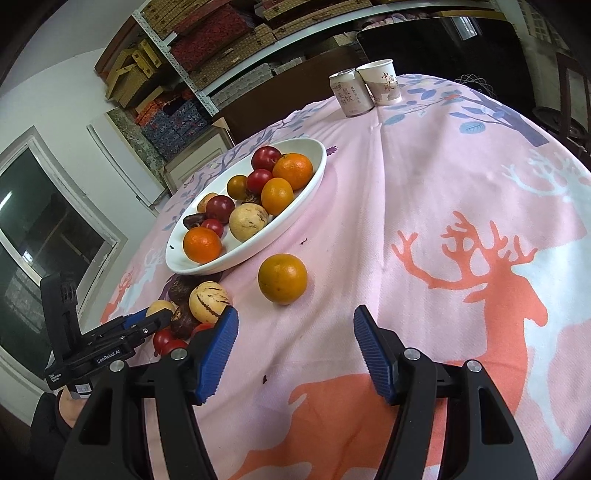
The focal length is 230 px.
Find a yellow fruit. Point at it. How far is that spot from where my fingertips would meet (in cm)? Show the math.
Where the fingertips would meet: at (299, 314), depth ≈ 12.9 cm
Yellow fruit: at (277, 192), depth ≈ 22.4 cm
Forward = object depth − fingertip depth = 22.4 − 12.9 = 9.5 cm
Right of the fingertips ≈ -2.1 cm
Down from the fingertips ≈ -9.6 cm
Straight-line distance = √(forward² + right² + down²) = √(9.5² + (-2.1)² + (-9.6)²) = 13.7 cm
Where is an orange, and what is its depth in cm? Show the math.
Pixel: (282, 274)
Edges: (282, 253), (282, 304)
Size in the image = 304 − 253 = 51 px
True size ≈ 3.7 cm
Depth = focal length × true size ÷ size in the image = 230 × 3.7 ÷ 51 = 16.7 cm
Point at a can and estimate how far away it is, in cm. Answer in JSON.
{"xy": [349, 89], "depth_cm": 33.0}
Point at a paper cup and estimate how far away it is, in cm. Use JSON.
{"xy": [378, 74], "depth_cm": 28.7}
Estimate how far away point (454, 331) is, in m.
0.10
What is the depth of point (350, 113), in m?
0.37
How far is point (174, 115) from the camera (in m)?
1.19
